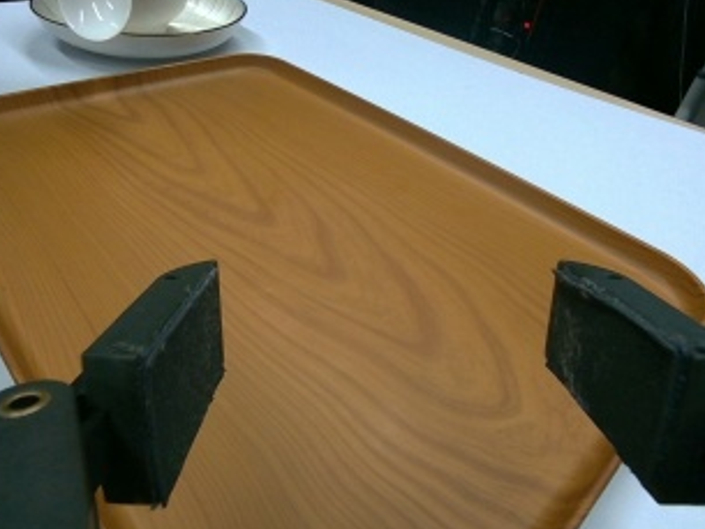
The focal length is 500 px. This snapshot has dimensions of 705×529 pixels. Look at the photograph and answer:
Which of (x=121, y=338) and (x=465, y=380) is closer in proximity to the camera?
(x=121, y=338)

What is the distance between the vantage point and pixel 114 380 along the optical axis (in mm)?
65

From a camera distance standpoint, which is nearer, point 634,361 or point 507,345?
point 634,361

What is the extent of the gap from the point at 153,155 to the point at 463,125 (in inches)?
8.74

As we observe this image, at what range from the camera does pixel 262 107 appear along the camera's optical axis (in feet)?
1.197

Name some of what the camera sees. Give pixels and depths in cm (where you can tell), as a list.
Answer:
- plate (202, 24)
- spoon (95, 8): 38.2 cm

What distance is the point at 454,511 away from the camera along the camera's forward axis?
0.156 m

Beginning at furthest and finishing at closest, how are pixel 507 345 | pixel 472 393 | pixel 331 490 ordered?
pixel 507 345, pixel 472 393, pixel 331 490

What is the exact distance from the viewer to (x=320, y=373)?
189 millimetres

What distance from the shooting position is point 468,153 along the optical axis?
318mm

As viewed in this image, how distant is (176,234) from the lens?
0.242 metres

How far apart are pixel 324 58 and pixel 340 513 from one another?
407mm

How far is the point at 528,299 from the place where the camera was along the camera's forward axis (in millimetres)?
235

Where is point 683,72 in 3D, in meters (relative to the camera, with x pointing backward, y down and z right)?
(-1.500, -0.573, 0.985)

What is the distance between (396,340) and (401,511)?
69 mm

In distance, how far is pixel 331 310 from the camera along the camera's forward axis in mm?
215

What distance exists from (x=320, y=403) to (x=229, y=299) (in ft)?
0.208

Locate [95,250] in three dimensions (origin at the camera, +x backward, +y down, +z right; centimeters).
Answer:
(-22.8, -0.6, -11.8)
